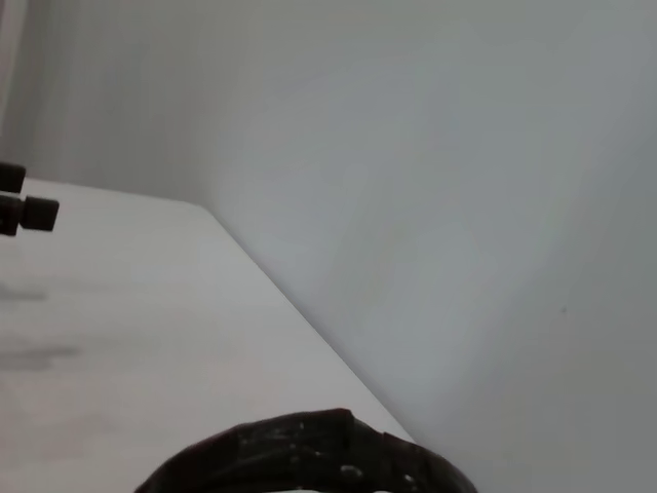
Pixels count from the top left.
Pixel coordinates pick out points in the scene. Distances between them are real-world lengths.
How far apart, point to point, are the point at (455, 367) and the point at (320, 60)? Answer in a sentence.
The estimated distance from the point at (320, 60) to the point at (455, 367) is 0.333 m.
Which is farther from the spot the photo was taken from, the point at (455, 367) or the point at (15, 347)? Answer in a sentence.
Between the point at (15, 347) and the point at (455, 367), the one that lies farther from the camera is the point at (455, 367).
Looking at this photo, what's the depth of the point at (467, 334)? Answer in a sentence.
In camera coordinates, the point at (467, 334) has a depth of 0.483 m.
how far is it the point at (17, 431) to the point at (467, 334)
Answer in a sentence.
The 3D distance between the point at (17, 431) and the point at (467, 334) comes to 0.313 m.
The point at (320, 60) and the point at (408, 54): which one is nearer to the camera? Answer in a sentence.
Measured from the camera, the closer of the point at (320, 60) and the point at (408, 54) is the point at (408, 54).
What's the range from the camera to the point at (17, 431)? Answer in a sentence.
The point at (17, 431) lies at roughly 0.360 m from the camera.
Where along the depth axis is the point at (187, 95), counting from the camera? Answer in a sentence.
The point at (187, 95) is at a depth of 0.830 m.
